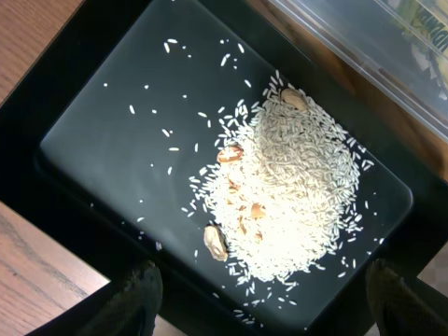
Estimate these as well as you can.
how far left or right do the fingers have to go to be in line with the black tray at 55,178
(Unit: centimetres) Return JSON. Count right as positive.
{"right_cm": -15.0}
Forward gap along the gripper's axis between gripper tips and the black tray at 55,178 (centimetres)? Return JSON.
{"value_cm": 12.3}
